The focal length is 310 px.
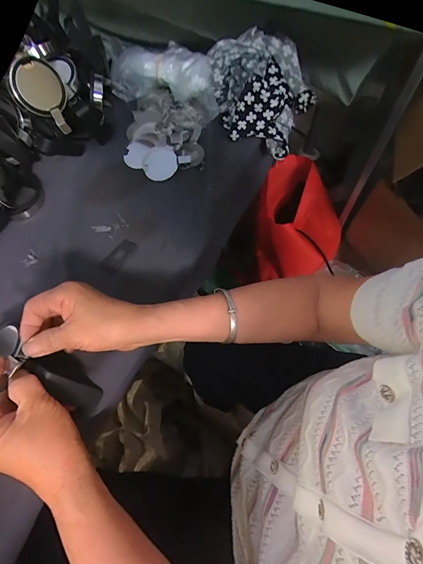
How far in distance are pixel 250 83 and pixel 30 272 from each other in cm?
41.6

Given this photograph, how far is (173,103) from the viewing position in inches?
21.33

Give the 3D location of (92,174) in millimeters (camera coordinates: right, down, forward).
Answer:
(-189, -172, 487)

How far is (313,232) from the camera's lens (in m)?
0.781

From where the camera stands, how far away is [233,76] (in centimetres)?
52.2

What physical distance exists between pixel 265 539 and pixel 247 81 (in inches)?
22.74

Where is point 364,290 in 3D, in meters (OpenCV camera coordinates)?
(0.142, 0.008, 0.283)

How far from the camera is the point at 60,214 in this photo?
1.453ft

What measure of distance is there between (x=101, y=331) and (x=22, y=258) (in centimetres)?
20.6

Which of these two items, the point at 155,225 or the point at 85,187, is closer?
the point at 155,225

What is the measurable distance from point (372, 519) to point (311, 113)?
837 mm

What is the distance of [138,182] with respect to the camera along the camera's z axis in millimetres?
474

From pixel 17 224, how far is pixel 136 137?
23.2 cm

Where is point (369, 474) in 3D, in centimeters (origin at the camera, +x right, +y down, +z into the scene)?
(9.8, 12.0, 19.1)

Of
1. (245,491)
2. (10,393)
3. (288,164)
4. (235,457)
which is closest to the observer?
(10,393)

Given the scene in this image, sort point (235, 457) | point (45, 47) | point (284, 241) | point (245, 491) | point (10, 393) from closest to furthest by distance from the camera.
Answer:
point (10, 393), point (245, 491), point (235, 457), point (45, 47), point (284, 241)

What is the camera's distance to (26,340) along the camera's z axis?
0.291 metres

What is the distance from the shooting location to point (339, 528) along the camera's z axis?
0.196 m

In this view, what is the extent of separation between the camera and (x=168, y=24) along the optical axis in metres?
0.666

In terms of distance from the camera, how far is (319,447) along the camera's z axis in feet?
0.812

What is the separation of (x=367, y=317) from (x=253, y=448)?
0.681 ft

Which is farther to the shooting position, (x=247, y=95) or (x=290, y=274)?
(x=290, y=274)

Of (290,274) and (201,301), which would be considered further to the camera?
(290,274)
